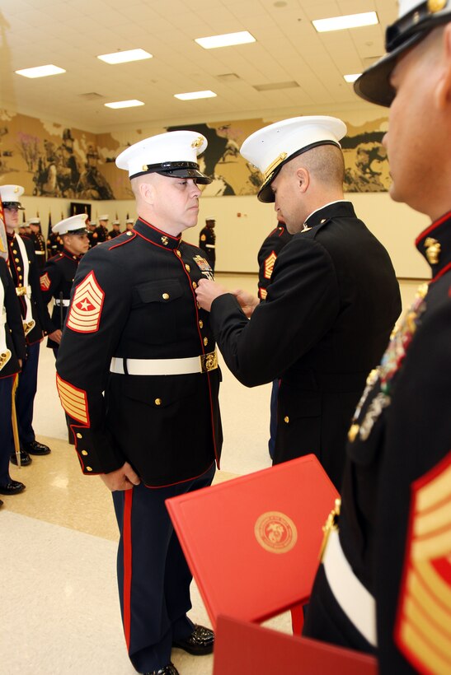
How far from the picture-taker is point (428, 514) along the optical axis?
0.51m

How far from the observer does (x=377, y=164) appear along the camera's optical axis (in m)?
14.5

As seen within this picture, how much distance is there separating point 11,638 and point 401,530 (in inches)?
80.7

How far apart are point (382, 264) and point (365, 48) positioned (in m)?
10.2

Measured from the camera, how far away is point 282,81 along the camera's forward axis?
39.8 feet

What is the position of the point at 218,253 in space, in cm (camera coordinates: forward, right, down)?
(1717, -25, -282)

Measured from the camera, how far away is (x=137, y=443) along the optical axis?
1714 mm

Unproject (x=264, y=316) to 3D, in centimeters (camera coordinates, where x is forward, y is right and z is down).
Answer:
(146, 11, -6)

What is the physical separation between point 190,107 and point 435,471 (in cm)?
1586

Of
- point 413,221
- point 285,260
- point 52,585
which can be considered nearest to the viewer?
point 285,260

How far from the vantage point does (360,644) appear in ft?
2.41

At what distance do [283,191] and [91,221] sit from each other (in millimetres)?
16691

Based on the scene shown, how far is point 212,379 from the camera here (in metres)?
1.86

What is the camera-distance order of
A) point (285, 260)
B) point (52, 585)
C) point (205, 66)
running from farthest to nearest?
point (205, 66) → point (52, 585) → point (285, 260)

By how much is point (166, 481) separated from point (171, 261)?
76 cm

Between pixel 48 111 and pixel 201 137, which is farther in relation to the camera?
pixel 48 111

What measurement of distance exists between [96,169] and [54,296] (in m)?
14.8

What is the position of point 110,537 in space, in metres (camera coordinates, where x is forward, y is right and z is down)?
(2.72, -0.61, 1.07)

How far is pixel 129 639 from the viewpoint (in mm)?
1756

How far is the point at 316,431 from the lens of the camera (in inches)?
65.1

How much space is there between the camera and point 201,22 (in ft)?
28.3

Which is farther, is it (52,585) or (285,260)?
(52,585)
